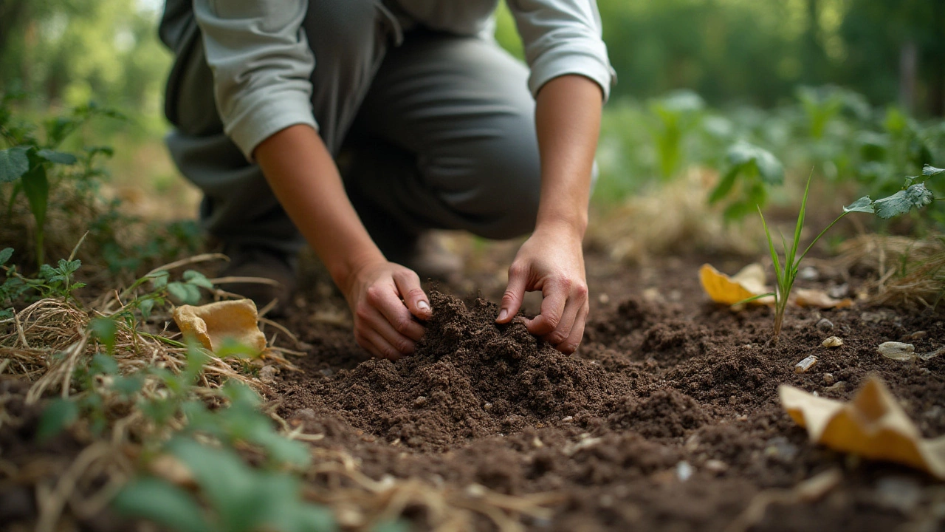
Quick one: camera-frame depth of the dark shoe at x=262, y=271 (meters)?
0.861 m
